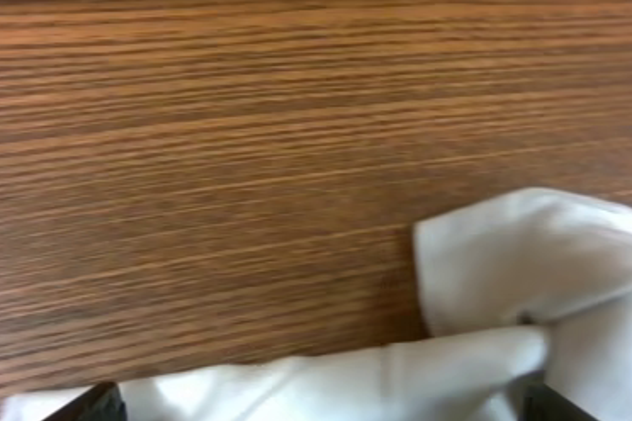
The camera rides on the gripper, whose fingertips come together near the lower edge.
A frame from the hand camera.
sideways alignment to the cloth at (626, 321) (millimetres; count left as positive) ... -59
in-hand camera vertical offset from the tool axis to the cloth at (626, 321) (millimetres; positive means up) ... 6
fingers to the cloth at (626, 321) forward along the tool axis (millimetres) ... 16
